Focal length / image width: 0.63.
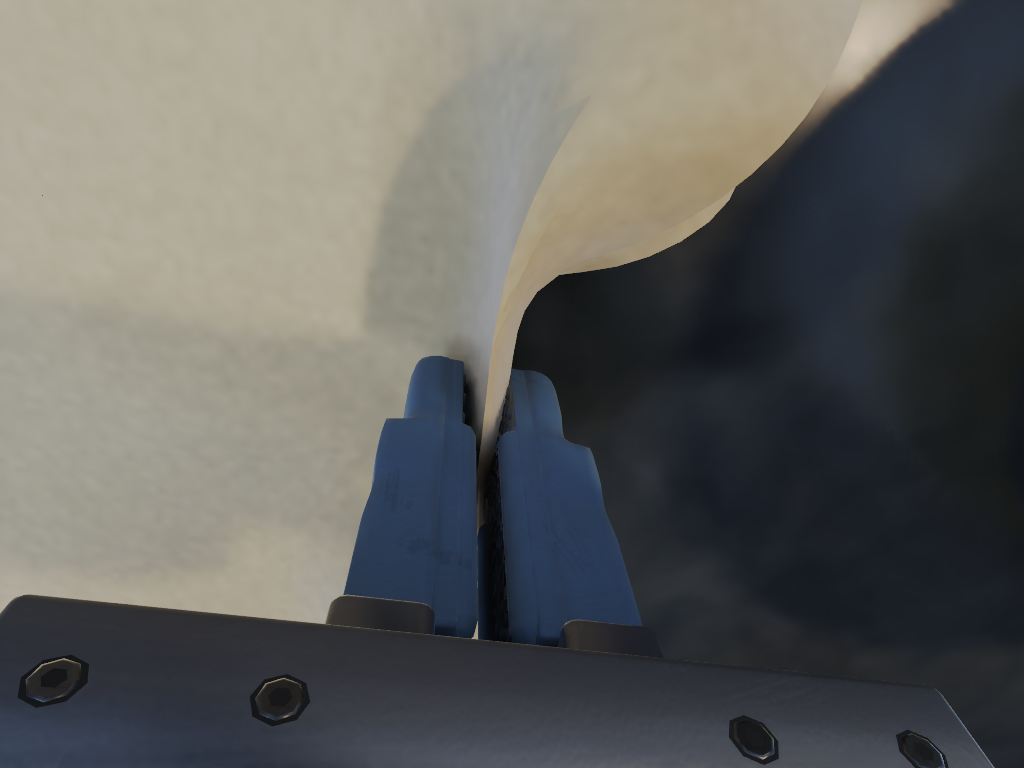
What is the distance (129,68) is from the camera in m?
0.129

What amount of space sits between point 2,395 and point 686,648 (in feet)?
0.679

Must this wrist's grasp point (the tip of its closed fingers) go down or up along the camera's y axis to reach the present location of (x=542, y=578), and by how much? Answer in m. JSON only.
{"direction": "down", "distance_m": 0.019}

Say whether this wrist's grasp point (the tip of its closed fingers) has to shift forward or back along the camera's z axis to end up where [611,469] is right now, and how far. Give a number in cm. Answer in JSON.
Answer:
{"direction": "forward", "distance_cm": 2.9}

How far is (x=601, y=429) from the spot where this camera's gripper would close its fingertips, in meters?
0.040

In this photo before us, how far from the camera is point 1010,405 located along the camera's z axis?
179 millimetres

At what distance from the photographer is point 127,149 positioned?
13.6 cm

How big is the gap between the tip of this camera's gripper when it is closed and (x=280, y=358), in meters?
0.049

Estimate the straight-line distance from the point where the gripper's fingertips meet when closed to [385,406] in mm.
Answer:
24

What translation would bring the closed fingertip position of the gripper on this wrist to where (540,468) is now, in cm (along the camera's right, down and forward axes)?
(1.3, 0.7, -4.0)

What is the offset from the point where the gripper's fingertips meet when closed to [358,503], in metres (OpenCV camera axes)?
(-0.031, 0.023, 0.017)

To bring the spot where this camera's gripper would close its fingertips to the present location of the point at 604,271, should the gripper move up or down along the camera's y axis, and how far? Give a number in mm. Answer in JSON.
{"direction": "up", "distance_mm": 34}

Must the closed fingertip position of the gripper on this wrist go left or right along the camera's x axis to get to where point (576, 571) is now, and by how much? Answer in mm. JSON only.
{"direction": "right", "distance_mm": 17}

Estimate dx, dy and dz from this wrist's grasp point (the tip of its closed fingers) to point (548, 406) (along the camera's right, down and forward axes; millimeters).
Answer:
(16, -3, -20)

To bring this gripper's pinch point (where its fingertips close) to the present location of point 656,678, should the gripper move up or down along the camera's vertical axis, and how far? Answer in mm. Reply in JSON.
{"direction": "down", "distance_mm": 22}

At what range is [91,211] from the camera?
0.463ft

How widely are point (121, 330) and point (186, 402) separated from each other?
0.071 feet

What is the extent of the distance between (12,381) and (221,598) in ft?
0.260

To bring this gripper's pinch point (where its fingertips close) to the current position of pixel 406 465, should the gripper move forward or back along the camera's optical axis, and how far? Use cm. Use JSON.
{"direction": "back", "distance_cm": 4.8}

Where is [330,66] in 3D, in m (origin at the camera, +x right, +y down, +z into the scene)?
(-0.036, -0.063, 0.130)
